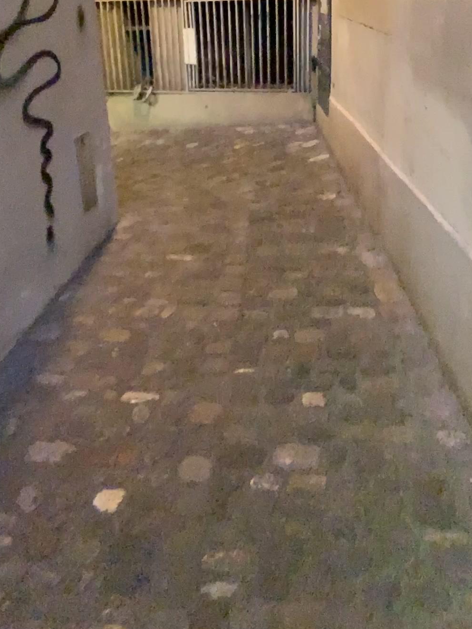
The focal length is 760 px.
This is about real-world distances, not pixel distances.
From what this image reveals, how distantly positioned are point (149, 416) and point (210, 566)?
56cm

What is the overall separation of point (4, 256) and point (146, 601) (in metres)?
1.20

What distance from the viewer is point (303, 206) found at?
3440 millimetres

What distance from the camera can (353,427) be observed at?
6.66 feet

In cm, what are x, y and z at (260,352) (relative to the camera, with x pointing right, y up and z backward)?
(8, -12, -237)

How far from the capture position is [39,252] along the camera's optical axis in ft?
8.64

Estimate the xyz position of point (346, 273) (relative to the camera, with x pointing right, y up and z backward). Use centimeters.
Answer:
(40, 15, -277)

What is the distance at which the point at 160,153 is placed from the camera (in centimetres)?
448

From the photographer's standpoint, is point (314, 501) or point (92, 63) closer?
point (314, 501)

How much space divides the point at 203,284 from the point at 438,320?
0.90 metres

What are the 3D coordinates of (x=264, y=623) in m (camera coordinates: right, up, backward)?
(0.05, -0.60, -1.53)

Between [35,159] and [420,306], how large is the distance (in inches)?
54.5

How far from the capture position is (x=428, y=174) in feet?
7.47

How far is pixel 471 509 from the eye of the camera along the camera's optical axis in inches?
68.8

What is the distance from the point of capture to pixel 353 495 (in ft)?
5.94

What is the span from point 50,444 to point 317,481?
2.30 ft

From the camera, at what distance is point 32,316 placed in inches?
101

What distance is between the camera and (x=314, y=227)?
10.5 ft

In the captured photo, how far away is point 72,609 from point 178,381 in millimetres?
812
